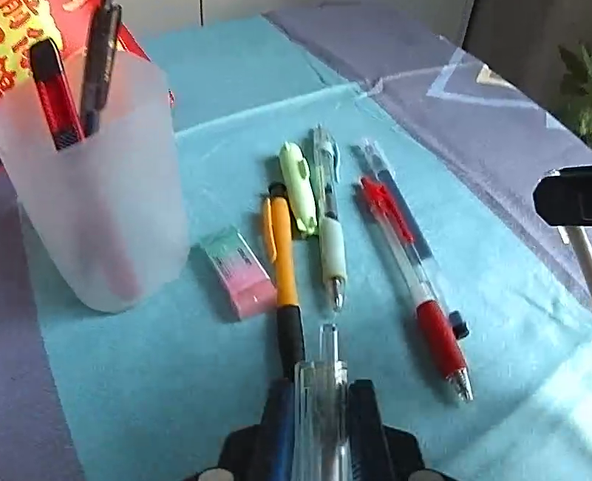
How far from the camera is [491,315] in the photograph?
20.6 cm

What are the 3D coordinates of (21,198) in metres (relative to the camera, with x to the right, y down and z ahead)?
(-0.105, -0.018, 0.150)

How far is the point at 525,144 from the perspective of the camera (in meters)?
0.304

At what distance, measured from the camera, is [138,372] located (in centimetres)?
18.1

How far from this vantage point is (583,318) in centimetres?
20.3

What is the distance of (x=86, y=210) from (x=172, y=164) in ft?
0.139

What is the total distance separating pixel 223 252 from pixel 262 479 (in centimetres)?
14.5

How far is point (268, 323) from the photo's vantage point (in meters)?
0.200

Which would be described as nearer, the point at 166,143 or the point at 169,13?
the point at 166,143

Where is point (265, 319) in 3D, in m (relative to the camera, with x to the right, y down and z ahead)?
(-0.014, 0.035, 0.201)

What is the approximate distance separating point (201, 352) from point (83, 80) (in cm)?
12.8

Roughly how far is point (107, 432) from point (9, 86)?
198 millimetres

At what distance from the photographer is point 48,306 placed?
199mm

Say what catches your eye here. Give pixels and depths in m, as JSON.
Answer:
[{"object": "frosted cup", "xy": [103, 197], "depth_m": 0.153}, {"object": "pink-green eraser", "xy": [240, 271], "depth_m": 0.205}, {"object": "red pen", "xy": [417, 278], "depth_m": 0.216}, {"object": "red pouch", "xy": [0, 27], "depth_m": 0.197}, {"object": "orange pen", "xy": [284, 271], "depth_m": 0.209}, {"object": "light-green pen", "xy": [332, 241], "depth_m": 0.220}]

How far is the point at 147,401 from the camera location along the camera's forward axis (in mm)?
172

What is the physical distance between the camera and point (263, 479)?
2.98 inches

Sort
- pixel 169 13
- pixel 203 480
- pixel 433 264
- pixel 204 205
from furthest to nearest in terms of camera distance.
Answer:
pixel 169 13 → pixel 204 205 → pixel 433 264 → pixel 203 480

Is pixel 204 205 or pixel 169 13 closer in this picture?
pixel 204 205
